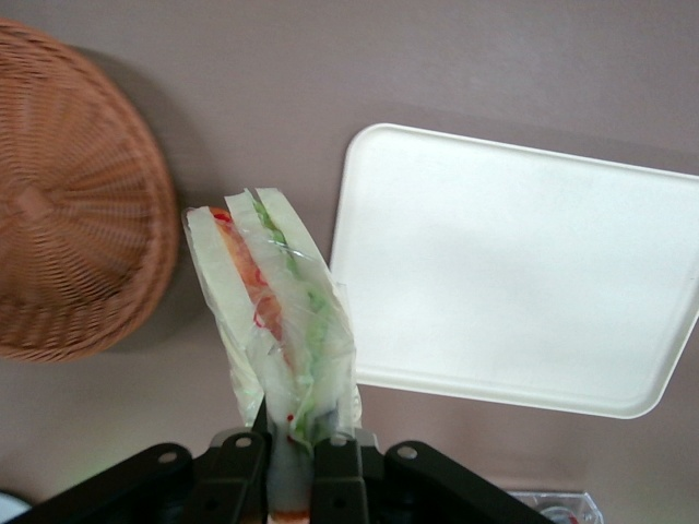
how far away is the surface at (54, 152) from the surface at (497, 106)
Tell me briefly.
The distance from the surface at (497, 106) to the surface at (54, 152) is 40.2 centimeters.

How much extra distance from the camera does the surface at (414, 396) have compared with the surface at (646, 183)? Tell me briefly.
With the surface at (646, 183) set to zero depth, the surface at (414, 396) sits at 7.8 centimeters.

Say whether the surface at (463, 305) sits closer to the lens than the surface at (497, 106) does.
no

